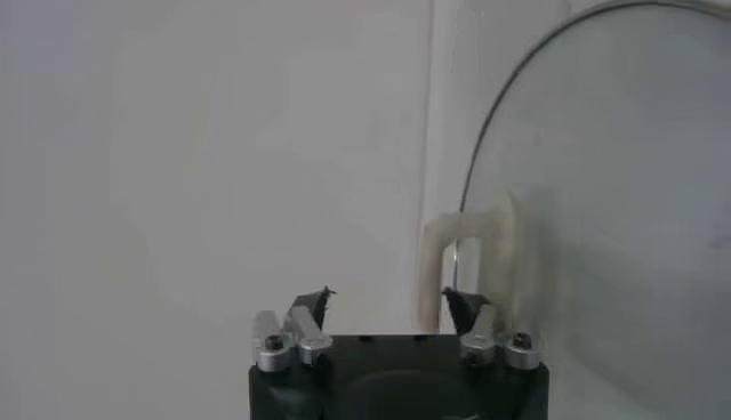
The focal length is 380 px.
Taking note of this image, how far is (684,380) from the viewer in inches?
4.86

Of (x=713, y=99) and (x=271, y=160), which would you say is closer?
(x=713, y=99)

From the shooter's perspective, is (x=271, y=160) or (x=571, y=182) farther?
(x=271, y=160)

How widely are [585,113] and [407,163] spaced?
1.146ft

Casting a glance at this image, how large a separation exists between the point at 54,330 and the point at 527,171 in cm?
56.8

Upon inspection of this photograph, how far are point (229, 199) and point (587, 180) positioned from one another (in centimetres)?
42.3

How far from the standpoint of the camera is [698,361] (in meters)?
0.12

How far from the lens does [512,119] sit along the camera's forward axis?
25.4 cm

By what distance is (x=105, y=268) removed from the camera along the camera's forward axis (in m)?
0.47

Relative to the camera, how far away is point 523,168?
0.23 m

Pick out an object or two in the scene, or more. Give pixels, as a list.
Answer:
- handle (472, 247)

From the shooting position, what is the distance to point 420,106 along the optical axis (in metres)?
0.51

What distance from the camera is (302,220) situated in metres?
0.51

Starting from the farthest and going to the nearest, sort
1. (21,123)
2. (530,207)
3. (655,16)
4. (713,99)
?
1. (21,123)
2. (530,207)
3. (655,16)
4. (713,99)

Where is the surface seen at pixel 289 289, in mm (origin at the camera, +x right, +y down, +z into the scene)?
(-107, 107, 516)

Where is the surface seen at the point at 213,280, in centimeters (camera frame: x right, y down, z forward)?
(-20.4, 9.1, 49.5)

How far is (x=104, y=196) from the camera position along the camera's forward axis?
1.512 feet

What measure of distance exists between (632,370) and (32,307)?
604 mm
